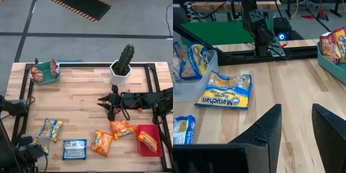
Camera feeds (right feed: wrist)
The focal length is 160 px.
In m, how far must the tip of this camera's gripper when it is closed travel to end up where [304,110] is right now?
0.307

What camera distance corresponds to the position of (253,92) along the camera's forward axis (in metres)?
0.472

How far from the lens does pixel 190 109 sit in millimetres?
441

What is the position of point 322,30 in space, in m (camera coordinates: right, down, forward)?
(1.311, -1.188, 3.124)

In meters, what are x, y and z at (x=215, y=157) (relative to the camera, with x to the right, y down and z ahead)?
(-0.010, 0.016, 0.038)

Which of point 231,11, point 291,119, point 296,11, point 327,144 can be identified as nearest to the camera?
point 327,144

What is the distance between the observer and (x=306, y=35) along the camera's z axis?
293.1cm

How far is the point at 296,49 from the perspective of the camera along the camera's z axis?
630mm

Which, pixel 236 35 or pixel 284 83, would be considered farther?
pixel 236 35

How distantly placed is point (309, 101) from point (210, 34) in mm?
1270

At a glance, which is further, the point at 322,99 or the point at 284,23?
the point at 284,23

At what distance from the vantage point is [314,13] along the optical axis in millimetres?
3995

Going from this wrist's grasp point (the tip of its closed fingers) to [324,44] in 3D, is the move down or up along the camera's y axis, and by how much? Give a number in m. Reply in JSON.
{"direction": "up", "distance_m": 0.164}

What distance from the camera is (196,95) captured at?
1.491ft

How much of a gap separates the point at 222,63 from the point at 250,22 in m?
0.185

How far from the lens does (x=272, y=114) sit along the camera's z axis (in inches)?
3.45

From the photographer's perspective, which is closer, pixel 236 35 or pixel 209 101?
pixel 209 101

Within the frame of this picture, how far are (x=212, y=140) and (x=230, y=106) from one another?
0.288ft

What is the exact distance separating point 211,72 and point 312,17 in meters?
3.969

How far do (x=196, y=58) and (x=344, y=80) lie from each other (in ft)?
1.512

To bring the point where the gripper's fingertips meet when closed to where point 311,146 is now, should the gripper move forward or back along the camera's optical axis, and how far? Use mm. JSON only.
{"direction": "forward", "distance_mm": 214}

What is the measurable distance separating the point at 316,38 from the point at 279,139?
305.7cm

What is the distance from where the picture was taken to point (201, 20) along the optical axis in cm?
153.5

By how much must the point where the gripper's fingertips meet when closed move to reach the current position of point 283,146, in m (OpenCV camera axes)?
(0.023, 0.108, 0.222)

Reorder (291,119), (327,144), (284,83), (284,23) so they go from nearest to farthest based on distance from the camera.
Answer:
(327,144) → (291,119) → (284,83) → (284,23)

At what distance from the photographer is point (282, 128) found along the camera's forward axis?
0.364 m

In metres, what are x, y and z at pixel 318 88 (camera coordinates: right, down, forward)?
(0.180, 0.005, 0.461)
